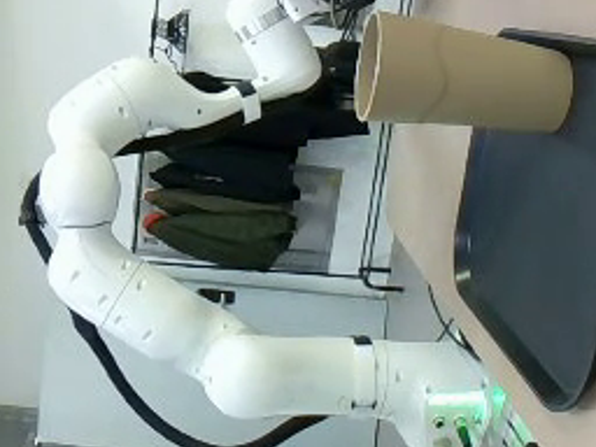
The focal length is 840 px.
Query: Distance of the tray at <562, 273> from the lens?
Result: Maybe 0.62 meters.
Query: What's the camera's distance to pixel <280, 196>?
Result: The camera is 4.37 meters from pixel <280, 196>.
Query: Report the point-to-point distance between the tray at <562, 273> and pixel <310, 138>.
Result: Just about 3.68 meters.
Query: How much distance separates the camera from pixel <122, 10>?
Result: About 4.20 meters.
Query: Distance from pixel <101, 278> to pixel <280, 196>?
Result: Best guess: 3.31 meters.
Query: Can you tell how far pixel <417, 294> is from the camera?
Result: Somewhere near 4.12 meters.
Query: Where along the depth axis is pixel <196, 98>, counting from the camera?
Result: Somewhere near 1.20 meters.
